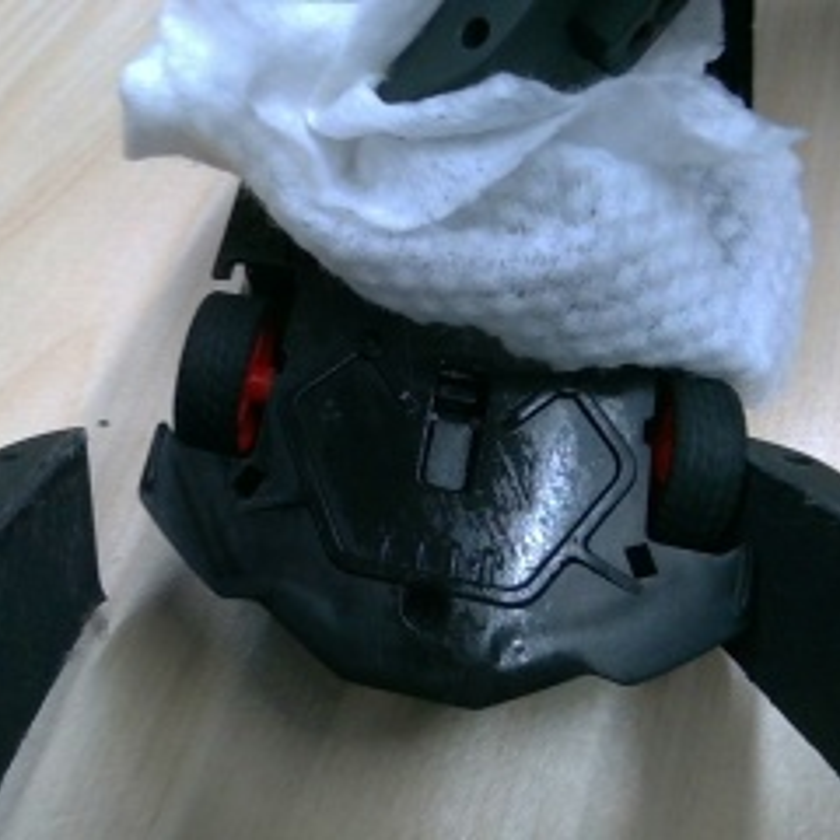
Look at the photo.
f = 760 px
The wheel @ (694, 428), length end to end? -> Probably 1.7 cm.
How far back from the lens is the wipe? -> Roughly 7.9 cm.
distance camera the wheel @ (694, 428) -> Around 7.7 cm.
